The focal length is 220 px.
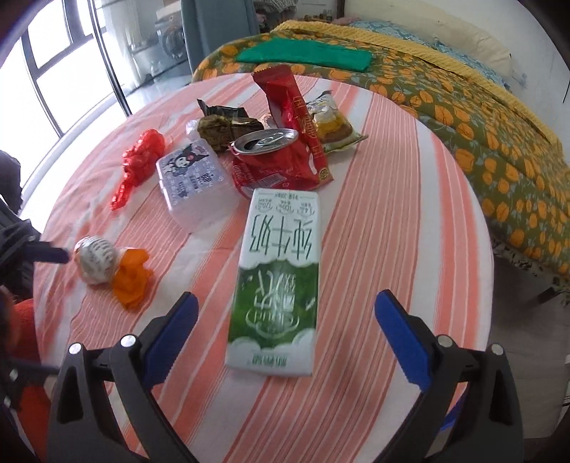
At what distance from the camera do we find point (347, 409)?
0.363 feet

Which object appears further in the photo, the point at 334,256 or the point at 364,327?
the point at 334,256

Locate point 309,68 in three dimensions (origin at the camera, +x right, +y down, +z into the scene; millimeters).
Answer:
(55, -376, 386)

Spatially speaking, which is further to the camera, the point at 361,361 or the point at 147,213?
the point at 147,213

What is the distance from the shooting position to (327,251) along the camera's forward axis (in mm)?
173

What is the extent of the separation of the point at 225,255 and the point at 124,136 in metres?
0.341

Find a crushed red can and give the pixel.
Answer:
(265,141)

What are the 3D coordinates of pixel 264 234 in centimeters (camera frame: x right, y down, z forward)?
(-1.3, -0.1, 13.5)

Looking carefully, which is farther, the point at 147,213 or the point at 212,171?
the point at 147,213

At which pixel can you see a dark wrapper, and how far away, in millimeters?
[224, 124], 203 millimeters

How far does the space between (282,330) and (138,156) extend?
0.249 meters

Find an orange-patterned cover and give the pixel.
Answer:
(463, 106)

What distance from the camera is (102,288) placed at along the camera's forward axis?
0.507ft

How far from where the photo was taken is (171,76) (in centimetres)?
166.1

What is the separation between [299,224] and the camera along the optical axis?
0.140 metres

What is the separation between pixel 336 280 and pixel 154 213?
18.7cm

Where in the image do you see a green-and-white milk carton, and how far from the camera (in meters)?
(280,278), 0.122 meters

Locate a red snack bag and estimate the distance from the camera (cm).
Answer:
(292,106), 16.2 cm

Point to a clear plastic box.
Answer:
[192, 177]

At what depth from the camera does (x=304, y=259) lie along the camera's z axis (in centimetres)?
12.9

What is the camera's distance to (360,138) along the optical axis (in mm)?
217

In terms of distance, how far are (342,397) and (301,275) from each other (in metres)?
0.093

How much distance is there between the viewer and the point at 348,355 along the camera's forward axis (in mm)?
132
